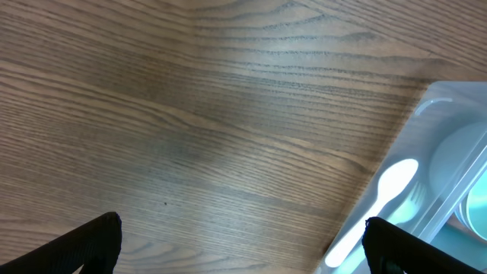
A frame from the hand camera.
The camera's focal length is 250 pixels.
Would you say the white spoon at pixel [396, 177] is left or right of the gripper? Answer in a sentence. -> For the white spoon at pixel [396, 177], it's right.
what sideways move puts the gripper in line with the container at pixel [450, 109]? I need it in centimeters. Round it. Tell me briefly. -> 22 cm to the right, approximately.
